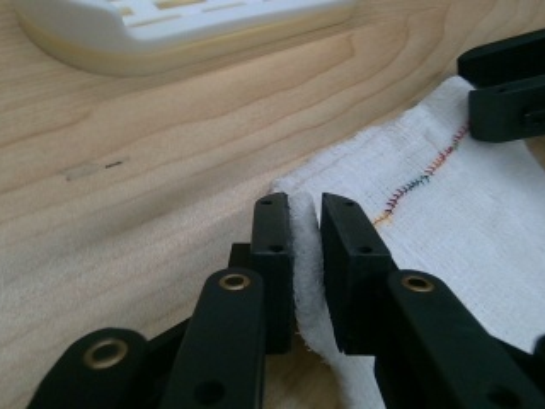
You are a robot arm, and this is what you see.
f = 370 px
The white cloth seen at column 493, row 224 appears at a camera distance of 12.6 cm.
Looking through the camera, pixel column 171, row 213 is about 10.8 cm away.
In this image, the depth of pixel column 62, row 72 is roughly 12.3 cm.
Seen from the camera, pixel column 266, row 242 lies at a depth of 7.7 cm.
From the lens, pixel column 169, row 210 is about 10.8 cm away.
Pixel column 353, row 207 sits 9.1 cm from the camera.
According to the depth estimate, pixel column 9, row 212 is 9.5 cm from the camera.
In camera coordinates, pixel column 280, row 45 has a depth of 16.6 cm.
